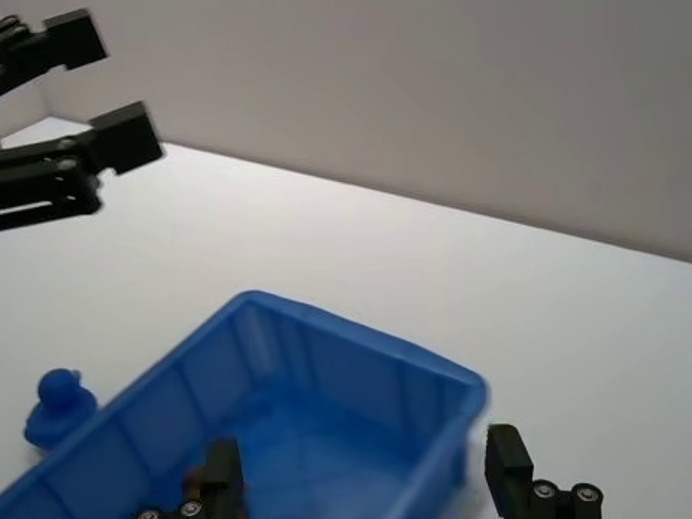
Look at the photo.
front-most of the spot at (88,136), the spot at (486,133): spot at (88,136)
farther item, the spot at (67,427) vs the spot at (561,149): spot at (561,149)
the spot at (120,413) or the spot at (133,282) farther away: spot at (133,282)
distance the spot at (486,133) to the spot at (88,136) (cm): 39
